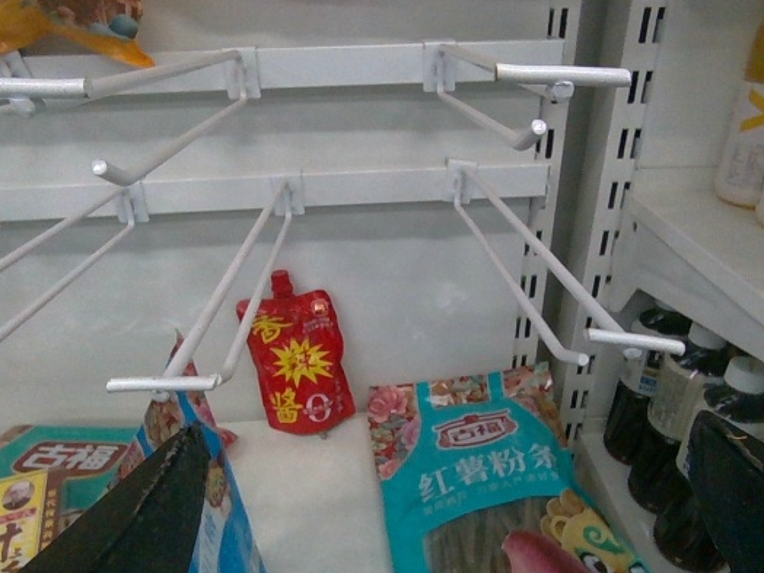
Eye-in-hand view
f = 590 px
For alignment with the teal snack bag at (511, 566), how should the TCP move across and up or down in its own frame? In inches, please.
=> 3.2 to the right / 11.7 down
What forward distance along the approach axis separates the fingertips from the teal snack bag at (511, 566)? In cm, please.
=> 19.8
